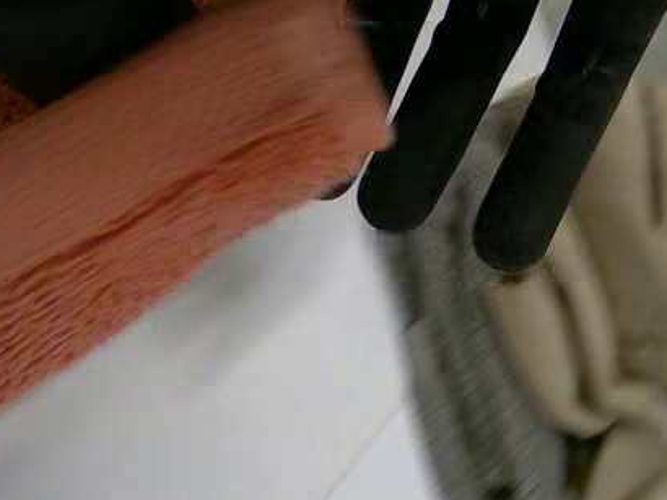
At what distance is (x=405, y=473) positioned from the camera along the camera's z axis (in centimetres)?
27.5

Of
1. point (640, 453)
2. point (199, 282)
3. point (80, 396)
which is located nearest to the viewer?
point (80, 396)

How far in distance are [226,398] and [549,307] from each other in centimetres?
12.4

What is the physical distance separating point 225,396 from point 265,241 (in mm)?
60

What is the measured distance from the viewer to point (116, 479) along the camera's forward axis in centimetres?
17.2

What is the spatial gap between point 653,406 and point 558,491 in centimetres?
6.0

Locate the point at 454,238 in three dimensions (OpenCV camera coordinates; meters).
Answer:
(0.049, -0.005, 0.261)

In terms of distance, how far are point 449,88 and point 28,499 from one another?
137 millimetres

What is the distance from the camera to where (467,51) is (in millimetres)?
125

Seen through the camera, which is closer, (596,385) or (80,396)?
(80,396)

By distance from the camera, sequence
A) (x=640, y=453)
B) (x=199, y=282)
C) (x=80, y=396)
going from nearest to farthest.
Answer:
(x=80, y=396), (x=199, y=282), (x=640, y=453)

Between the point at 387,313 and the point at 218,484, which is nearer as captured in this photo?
the point at 218,484

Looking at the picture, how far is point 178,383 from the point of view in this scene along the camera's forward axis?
19.5 centimetres

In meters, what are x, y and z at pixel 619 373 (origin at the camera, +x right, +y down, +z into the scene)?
(0.110, 0.048, 0.249)

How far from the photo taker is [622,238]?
23.5 cm

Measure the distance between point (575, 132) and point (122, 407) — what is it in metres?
0.14

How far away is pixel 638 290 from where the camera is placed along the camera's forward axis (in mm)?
237

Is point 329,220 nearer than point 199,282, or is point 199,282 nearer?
point 199,282

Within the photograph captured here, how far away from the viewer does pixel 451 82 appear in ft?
0.41

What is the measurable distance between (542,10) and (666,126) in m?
0.43

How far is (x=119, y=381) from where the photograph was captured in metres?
0.18

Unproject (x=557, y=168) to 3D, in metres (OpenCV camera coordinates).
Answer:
(0.041, -0.015, 0.119)

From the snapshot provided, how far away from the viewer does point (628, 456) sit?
10.31 inches
